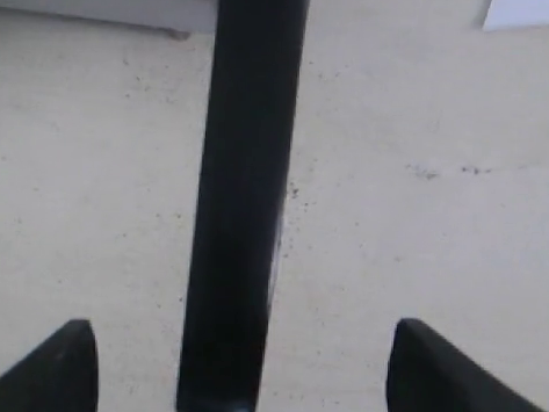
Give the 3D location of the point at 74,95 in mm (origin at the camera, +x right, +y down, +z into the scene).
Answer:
(-64, -36, 182)

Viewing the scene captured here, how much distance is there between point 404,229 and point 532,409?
10.3cm

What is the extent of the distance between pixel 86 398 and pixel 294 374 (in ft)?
0.283

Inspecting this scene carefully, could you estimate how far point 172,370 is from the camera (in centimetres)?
17.9

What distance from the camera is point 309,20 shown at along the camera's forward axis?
0.188m

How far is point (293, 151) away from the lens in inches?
7.30

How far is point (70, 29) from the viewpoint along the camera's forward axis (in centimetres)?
18.3

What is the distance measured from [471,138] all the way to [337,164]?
44 mm

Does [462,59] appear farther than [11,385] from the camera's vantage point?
Yes

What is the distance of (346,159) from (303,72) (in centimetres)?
3.2

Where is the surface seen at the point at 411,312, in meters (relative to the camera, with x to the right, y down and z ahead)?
(0.043, 0.034, 0.185)

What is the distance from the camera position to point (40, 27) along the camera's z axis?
18.3 cm

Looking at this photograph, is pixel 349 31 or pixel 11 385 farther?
pixel 349 31

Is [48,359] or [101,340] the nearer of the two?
[48,359]

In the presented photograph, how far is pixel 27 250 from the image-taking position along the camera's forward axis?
0.178m

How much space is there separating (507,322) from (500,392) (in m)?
0.104

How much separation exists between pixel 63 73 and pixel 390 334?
134mm

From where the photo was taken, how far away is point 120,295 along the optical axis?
179 mm

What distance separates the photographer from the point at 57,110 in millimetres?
181

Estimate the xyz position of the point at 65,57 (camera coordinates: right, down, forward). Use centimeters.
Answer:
(-6.7, -4.8, 18.3)

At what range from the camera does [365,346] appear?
18.3 cm
